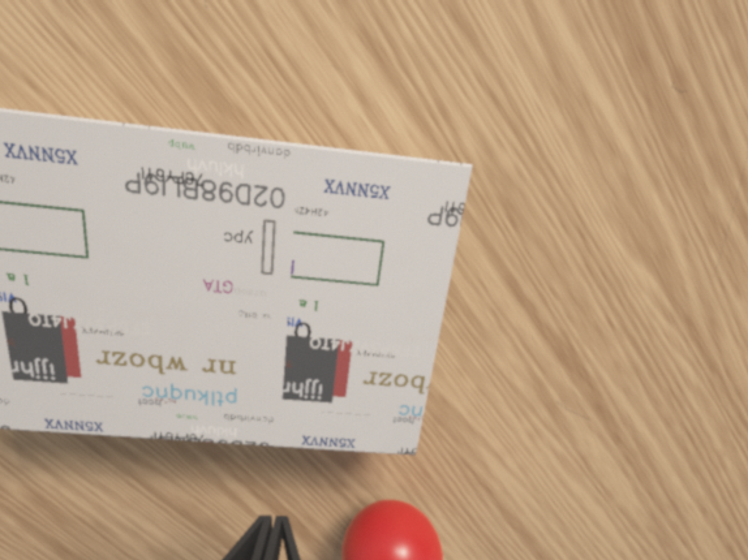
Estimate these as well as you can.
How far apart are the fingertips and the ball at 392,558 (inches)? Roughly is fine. Approximately 3 in
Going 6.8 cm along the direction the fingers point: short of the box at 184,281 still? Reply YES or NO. NO
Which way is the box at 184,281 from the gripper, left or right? Left
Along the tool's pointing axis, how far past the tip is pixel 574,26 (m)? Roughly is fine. Approximately 0.08 m
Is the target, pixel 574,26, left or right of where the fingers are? Right
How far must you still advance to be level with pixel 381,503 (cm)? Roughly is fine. Approximately 7 cm
